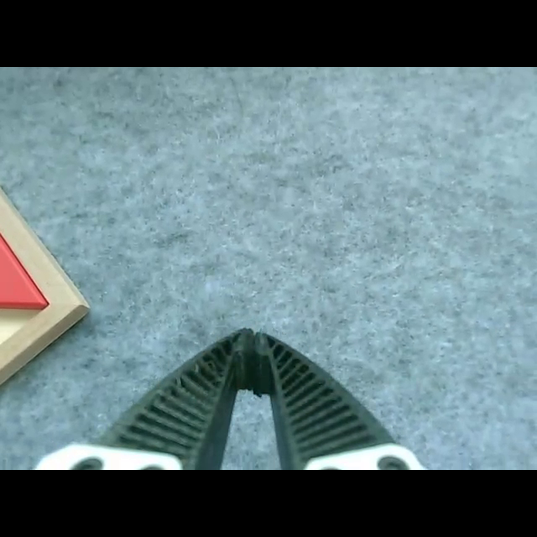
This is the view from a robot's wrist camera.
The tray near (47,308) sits 156 mm from the camera.
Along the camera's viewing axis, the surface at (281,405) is 92 mm out.
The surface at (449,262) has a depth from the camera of 158 mm.
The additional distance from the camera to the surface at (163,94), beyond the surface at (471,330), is 56 mm.
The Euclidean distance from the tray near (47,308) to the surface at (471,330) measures 170 mm.
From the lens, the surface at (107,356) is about 157 mm away.
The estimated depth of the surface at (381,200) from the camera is 171 mm.
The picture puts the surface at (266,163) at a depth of 183 mm.
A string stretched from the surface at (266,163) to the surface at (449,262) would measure 94 mm.
